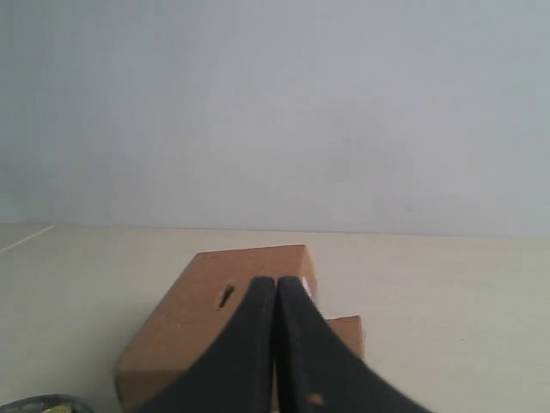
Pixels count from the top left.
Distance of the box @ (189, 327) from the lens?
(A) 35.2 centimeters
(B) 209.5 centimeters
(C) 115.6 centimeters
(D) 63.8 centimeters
A
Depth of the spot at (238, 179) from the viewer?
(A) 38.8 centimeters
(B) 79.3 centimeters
B
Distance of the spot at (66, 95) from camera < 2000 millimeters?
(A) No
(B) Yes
B
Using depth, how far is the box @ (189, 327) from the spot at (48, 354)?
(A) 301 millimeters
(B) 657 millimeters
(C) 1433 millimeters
A
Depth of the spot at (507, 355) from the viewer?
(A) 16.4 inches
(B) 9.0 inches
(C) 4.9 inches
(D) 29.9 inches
A
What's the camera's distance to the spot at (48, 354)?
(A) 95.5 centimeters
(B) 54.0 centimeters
B
